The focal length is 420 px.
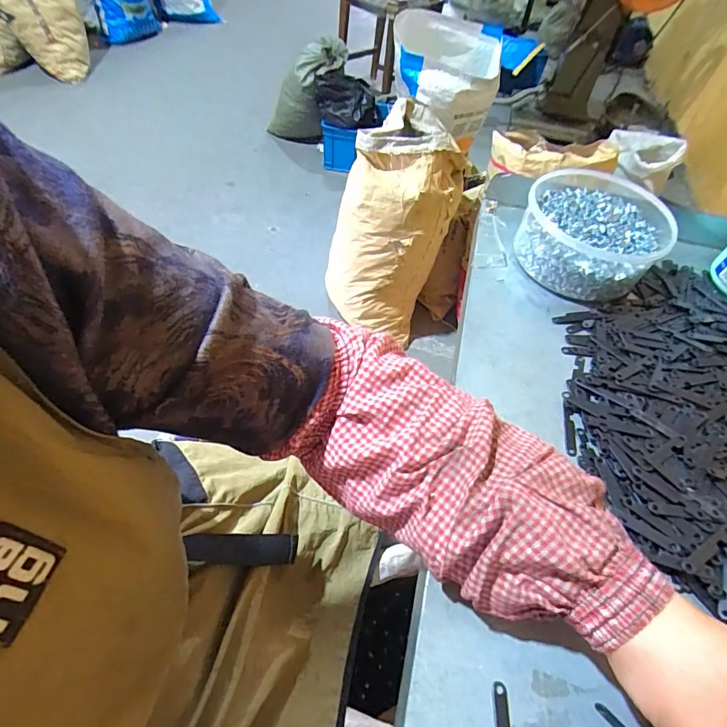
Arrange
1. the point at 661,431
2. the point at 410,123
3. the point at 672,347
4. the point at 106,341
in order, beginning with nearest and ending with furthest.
the point at 106,341
the point at 661,431
the point at 672,347
the point at 410,123

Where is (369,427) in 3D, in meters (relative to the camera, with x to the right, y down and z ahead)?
(0.004, 0.041, 0.276)

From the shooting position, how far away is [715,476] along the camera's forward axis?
32.3 cm

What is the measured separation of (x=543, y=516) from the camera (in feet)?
0.731

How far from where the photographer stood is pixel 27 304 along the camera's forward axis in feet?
0.491

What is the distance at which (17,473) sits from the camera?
166 mm

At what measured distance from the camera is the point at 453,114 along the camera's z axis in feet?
4.517

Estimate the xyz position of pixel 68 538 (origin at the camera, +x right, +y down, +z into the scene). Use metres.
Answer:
(-0.133, 0.079, 0.190)

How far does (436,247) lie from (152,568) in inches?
46.70

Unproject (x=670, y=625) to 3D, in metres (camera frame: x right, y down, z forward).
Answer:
(0.150, 0.128, 0.207)

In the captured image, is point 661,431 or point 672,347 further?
point 672,347

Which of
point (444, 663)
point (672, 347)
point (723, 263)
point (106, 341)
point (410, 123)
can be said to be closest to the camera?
point (106, 341)

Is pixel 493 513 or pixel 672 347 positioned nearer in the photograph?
pixel 493 513

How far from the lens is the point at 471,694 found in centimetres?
24.9

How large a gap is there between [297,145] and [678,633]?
2379 millimetres

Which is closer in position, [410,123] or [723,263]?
[723,263]

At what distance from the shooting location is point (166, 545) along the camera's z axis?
25.0cm

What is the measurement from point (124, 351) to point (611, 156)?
1.269m

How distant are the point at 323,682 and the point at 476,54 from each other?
1851 millimetres

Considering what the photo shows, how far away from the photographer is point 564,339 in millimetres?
423

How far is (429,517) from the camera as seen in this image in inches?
10.07

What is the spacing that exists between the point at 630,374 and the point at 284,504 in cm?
39.8

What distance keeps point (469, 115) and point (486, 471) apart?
1.471 meters
